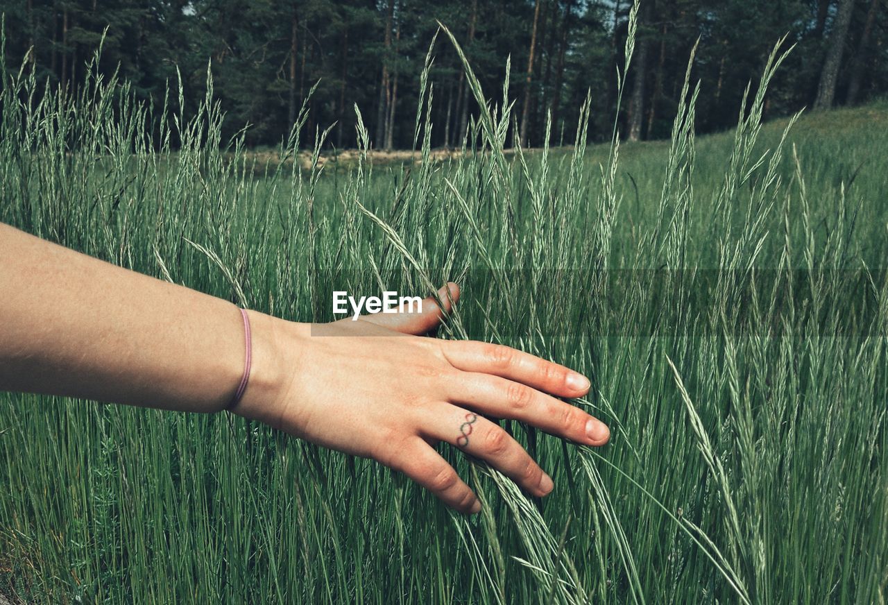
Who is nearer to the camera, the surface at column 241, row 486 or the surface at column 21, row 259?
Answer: The surface at column 21, row 259
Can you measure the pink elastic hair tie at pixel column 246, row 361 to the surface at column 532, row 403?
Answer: 14.9 centimeters
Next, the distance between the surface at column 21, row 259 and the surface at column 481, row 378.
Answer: 22.8 centimeters
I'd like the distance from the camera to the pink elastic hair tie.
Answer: 39.0 centimeters
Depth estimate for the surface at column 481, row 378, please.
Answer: 39.6 centimeters
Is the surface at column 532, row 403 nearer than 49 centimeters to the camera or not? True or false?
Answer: True
